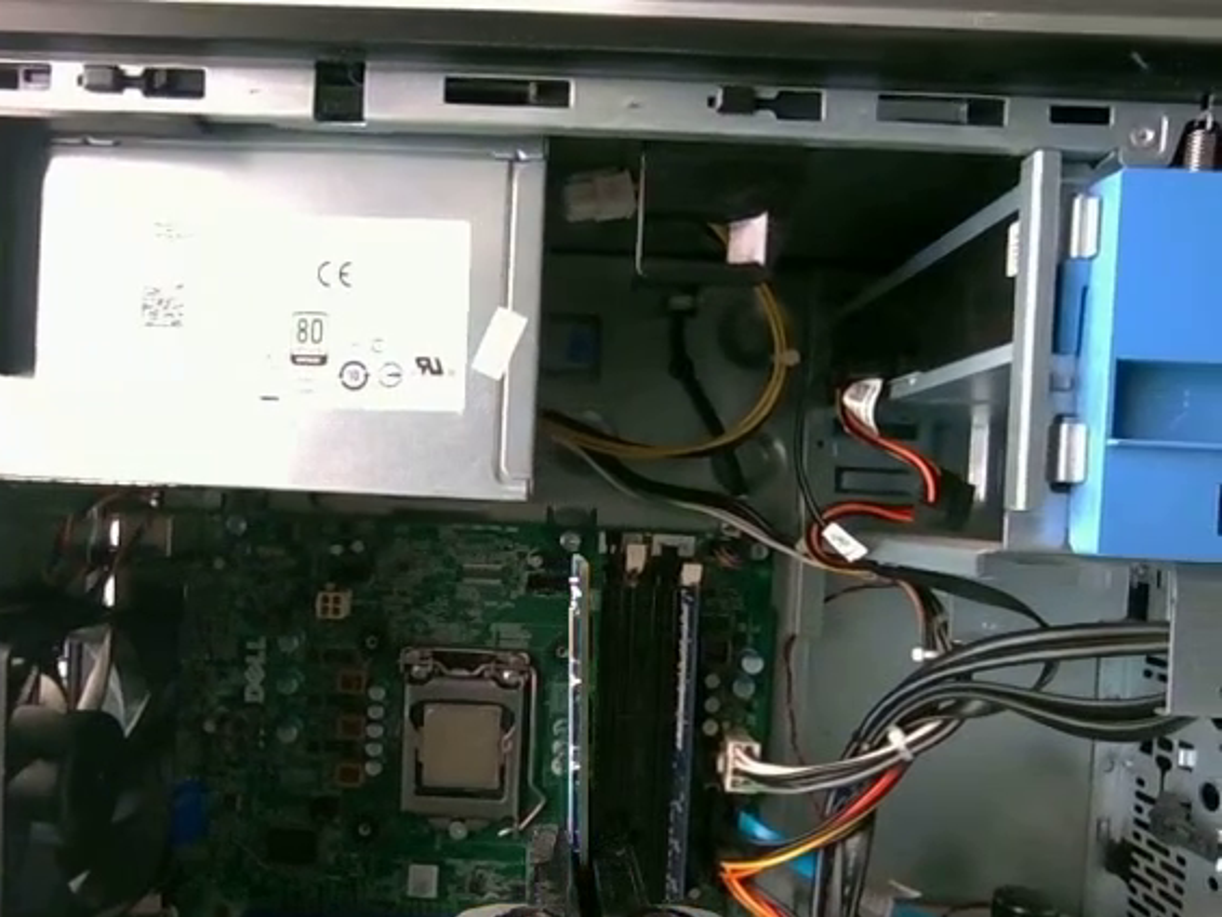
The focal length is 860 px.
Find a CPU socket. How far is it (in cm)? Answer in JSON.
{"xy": [466, 693], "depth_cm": 33.2}
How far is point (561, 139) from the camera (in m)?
0.188
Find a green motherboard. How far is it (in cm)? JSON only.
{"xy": [373, 762], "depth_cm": 33.1}
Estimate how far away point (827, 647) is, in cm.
34.8
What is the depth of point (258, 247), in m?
0.192
